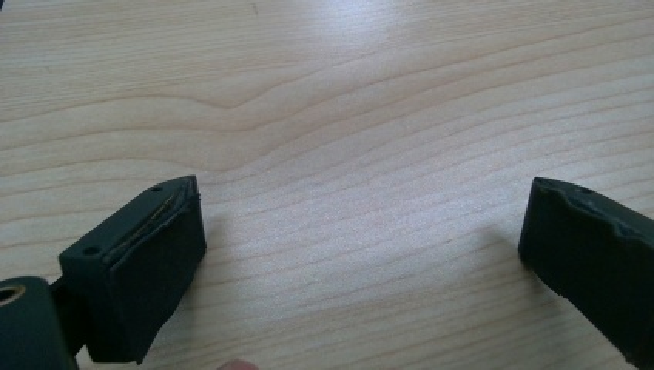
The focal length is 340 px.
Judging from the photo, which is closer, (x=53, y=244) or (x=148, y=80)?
(x=53, y=244)

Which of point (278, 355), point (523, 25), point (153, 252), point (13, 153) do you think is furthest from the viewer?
point (523, 25)

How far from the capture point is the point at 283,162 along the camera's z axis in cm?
11.0

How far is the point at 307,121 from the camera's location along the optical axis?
11.7 centimetres

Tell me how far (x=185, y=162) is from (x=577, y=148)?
0.131 m

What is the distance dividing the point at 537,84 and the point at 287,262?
0.111 meters

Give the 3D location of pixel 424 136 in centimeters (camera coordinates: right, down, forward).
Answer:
(3.3, -1.7, 11.4)

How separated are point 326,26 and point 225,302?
0.359 feet

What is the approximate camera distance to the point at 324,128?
4.55 inches

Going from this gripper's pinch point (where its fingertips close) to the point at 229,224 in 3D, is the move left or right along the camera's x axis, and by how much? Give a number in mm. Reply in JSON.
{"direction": "left", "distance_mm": 40}

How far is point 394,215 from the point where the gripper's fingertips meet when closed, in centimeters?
1.6

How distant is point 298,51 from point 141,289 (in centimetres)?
10.1

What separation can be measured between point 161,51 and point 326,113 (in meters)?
0.071

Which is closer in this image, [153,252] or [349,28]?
[153,252]

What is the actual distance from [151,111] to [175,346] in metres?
0.079

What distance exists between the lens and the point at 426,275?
9.5 centimetres

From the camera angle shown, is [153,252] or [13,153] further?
[13,153]

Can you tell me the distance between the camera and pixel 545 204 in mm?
75

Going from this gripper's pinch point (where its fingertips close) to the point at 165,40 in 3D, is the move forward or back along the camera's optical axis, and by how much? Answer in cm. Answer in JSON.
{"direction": "forward", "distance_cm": 2.2}

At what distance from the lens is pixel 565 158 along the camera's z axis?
0.362ft

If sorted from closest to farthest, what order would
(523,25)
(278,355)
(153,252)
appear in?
(153,252) → (278,355) → (523,25)

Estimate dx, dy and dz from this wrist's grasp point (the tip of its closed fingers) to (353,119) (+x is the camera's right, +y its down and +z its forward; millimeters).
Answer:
(-1, -25, 6)

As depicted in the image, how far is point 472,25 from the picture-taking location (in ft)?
0.444

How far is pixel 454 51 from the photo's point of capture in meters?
0.130

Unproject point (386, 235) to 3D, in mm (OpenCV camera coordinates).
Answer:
(18, 15, 100)

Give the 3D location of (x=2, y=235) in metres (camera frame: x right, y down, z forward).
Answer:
(-0.099, 0.015, 0.101)

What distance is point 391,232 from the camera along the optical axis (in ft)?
0.330
